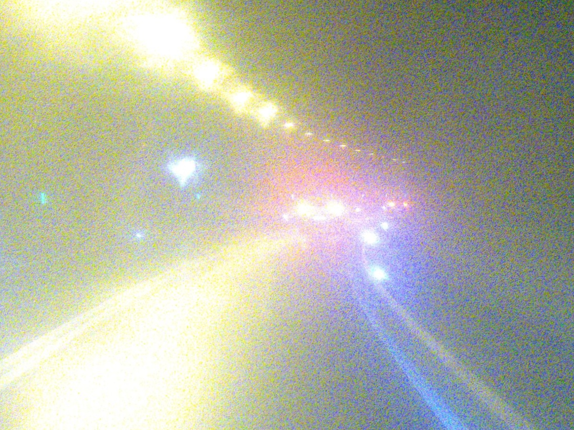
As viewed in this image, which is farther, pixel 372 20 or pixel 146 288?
pixel 372 20

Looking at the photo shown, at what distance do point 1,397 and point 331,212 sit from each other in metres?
55.6

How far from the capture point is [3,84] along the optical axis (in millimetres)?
38270

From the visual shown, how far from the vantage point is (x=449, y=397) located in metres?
12.9

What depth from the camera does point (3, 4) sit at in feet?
98.1

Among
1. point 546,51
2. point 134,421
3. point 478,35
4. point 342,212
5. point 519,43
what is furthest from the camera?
point 342,212

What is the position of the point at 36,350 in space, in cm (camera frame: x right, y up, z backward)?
(-241, -129, -1583)

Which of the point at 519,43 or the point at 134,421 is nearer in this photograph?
the point at 134,421

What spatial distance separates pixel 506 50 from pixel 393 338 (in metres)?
5.53

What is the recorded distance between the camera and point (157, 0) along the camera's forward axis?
93.5 ft

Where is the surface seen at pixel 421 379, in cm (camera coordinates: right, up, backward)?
(114, -138, -1400)

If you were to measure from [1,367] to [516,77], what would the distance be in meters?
9.97

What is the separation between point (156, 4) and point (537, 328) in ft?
42.9

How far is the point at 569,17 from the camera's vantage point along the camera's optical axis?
54.4 ft

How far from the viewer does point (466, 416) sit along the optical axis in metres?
11.7

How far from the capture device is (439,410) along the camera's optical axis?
39.6ft

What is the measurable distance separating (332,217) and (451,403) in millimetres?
55179

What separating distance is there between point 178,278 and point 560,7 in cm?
1349

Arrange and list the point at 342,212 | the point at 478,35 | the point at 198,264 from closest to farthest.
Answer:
1. the point at 478,35
2. the point at 198,264
3. the point at 342,212

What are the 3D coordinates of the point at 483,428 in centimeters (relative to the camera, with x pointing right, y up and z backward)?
(132, -143, -1116)

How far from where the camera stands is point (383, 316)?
69.3 feet

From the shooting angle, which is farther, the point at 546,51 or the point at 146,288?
the point at 146,288

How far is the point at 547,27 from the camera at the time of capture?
60.7ft
